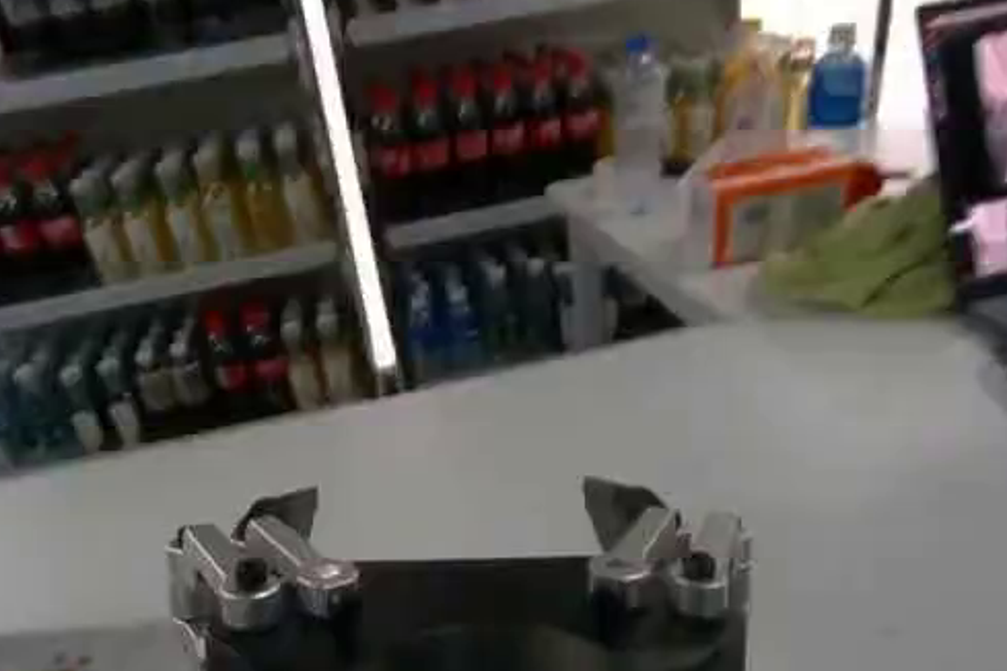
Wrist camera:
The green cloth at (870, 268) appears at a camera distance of 58.7 cm.
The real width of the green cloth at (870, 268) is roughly 9.3 cm.
